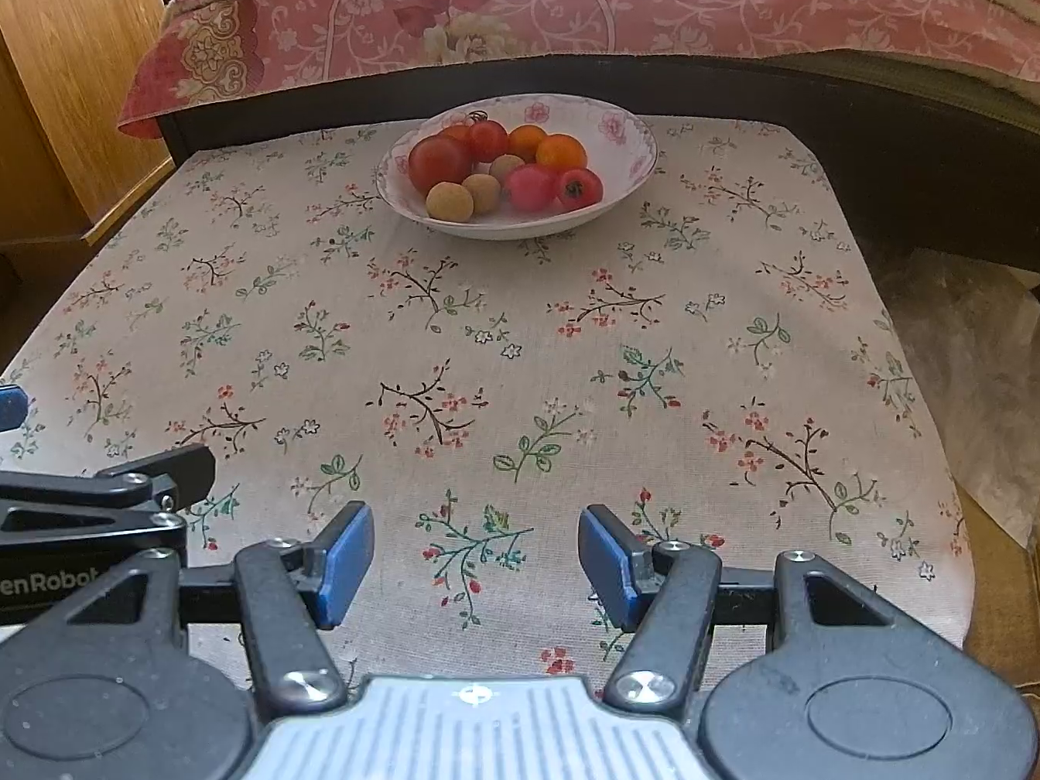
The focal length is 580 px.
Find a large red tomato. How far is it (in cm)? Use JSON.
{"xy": [439, 162], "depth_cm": 34.7}
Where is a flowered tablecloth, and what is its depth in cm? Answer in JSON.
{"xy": [469, 348], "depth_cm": 29.1}
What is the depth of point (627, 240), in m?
0.325
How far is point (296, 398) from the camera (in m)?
0.287
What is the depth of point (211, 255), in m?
0.392
